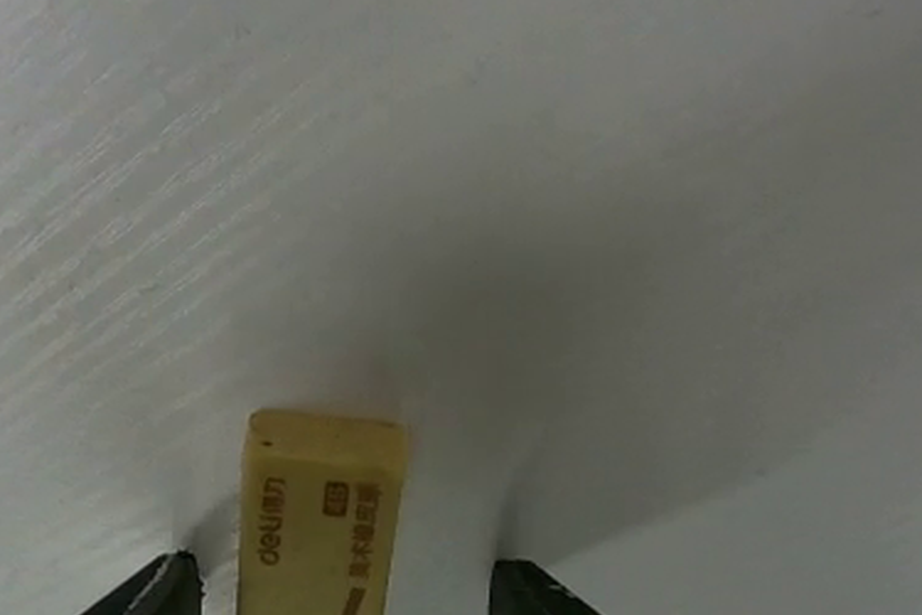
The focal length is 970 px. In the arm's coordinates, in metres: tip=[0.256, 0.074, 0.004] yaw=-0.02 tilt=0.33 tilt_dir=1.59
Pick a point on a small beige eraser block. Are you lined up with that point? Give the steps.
Small beige eraser block: at (325, 473)
Going straight down, the gripper lands at: (341, 579)
Error right in the image: about -0.001 m
Error up in the image: about 0.024 m
Image right, in the arm's axes = (cos(yaw), sin(yaw)) = (cos(-0.02), sin(-0.02)) = (1.000, -0.020)
Image up, in the arm's axes = (-sin(yaw), cos(yaw)) = (0.020, 1.000)
Move = error right * image right + error up * image up = -0.001 * (1.000, -0.020) + 0.024 * (0.020, 1.000) = (-0.001, 0.024) m
Target = tip + move = (0.256, 0.074) + (-0.001, 0.024) = (0.255, 0.098) m
Distance to move = sqrt((-0.001)^2 + 0.024^2) = 0.024 m
Lined up (within 0.02 m)? 0.024 >= 0.02, so no
